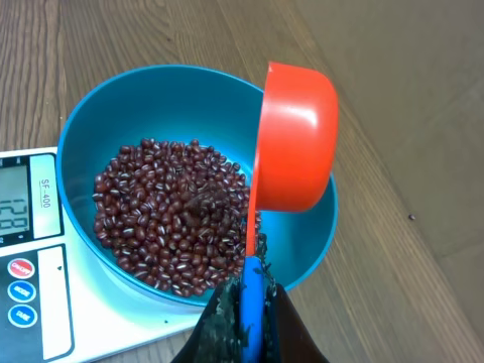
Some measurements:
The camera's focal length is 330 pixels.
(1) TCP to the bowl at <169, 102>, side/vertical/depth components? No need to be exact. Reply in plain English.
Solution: Go 69 mm to the left, 22 mm up and 175 mm forward.
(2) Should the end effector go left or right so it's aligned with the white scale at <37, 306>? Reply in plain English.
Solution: Left, no doubt.
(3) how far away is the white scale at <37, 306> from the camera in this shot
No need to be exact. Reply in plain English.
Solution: 193 mm from the camera.
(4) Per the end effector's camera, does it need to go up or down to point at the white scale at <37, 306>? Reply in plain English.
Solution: Down in the wrist-cam view.
